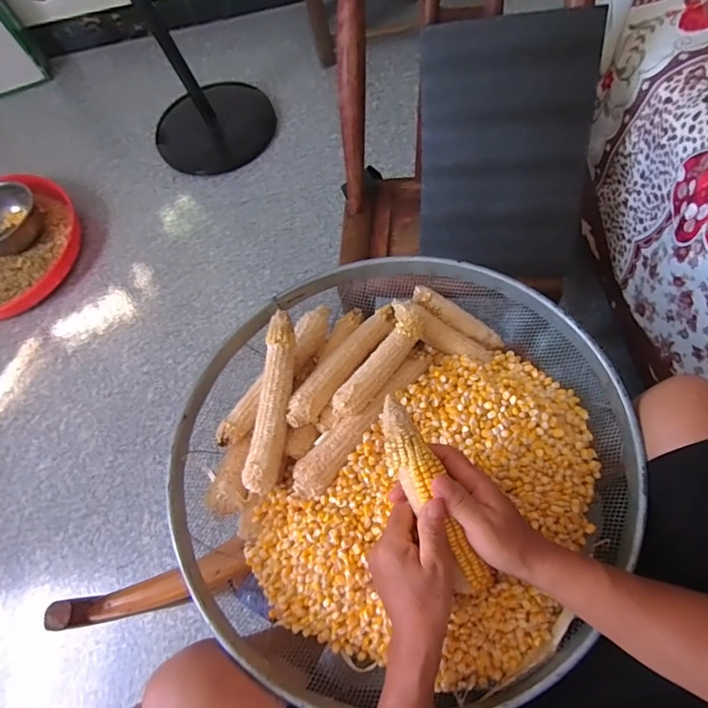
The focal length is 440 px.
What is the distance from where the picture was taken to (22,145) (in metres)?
1.642

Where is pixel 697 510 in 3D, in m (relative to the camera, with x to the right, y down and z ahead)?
(0.334, 0.152, 0.385)

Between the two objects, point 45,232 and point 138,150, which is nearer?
point 45,232

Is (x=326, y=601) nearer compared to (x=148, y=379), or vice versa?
(x=326, y=601)

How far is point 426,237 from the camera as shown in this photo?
760 millimetres

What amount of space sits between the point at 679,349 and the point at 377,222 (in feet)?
1.772

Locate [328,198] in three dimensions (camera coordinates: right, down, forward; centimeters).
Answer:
(-6.2, -41.9, 129.4)

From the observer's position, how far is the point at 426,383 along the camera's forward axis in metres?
0.525

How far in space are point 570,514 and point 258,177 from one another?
48.99 inches

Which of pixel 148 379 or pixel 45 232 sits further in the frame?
pixel 45 232

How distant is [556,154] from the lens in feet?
2.187

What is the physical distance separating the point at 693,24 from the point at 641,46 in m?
0.065

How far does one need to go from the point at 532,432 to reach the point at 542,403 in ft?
0.134

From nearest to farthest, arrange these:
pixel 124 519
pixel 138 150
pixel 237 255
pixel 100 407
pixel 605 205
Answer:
1. pixel 605 205
2. pixel 124 519
3. pixel 100 407
4. pixel 237 255
5. pixel 138 150

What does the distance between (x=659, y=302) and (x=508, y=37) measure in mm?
437

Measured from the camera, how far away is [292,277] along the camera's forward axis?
1192 mm

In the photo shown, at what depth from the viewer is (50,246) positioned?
1.341 metres

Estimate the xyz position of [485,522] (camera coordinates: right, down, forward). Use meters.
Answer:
(0.113, 0.145, 0.354)

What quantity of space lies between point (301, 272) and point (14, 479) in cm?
82.2

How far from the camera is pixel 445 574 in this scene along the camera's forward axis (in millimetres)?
349

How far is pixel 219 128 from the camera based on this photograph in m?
1.426

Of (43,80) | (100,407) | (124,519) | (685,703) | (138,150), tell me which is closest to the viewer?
(685,703)

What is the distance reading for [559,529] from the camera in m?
0.431
